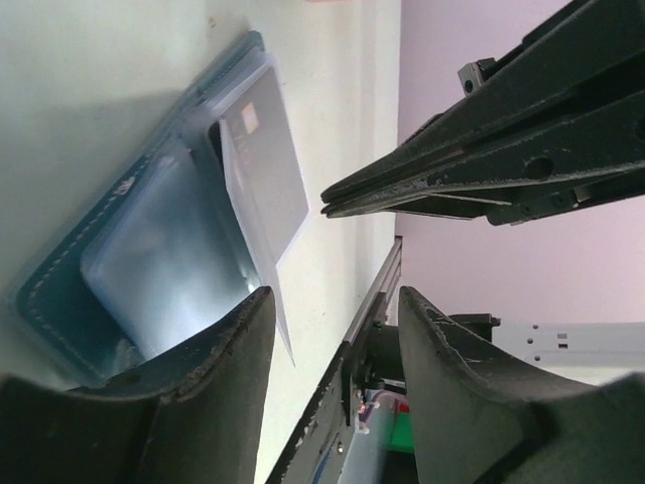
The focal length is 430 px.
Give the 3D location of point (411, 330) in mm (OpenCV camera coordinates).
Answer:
(24, 24, 117)

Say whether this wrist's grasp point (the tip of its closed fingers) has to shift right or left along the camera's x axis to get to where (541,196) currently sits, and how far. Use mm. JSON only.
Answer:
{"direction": "right", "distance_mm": 86}

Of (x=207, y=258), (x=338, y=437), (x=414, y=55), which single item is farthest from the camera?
(x=414, y=55)

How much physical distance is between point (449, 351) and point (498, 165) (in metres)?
0.085

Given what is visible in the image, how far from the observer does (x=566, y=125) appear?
13.6cm

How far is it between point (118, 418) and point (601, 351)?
1.481 ft

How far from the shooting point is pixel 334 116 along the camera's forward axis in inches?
13.56

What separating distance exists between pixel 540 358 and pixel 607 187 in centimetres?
29.7

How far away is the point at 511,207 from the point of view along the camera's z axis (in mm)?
190

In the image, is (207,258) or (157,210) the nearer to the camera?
(157,210)

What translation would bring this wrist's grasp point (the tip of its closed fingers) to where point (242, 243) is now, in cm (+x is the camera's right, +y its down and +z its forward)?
(-3.9, -1.8, 4.1)

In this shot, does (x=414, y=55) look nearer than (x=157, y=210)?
No

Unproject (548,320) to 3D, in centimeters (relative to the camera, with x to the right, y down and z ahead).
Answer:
(40.1, 13.9, 74.8)

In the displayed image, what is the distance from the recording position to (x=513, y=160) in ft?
0.478

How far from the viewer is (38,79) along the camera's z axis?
4.22 inches

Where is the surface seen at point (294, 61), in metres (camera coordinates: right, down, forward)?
(-0.016, -0.108, 0.259)

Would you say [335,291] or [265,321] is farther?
[335,291]

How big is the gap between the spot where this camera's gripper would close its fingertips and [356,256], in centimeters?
30.8

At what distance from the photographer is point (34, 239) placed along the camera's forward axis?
0.358ft

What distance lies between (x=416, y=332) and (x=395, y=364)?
393 mm

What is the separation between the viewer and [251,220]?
19.0 cm

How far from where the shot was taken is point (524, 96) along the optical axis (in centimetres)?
14.1

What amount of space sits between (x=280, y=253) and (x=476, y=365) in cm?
15.6

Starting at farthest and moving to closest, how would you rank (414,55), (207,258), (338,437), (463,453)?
(414,55) > (338,437) > (207,258) > (463,453)

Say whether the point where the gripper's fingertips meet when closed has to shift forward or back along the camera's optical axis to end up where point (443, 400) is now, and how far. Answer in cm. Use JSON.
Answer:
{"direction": "back", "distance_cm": 6.7}

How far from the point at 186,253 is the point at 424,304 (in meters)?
0.082

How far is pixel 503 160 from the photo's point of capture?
0.147m
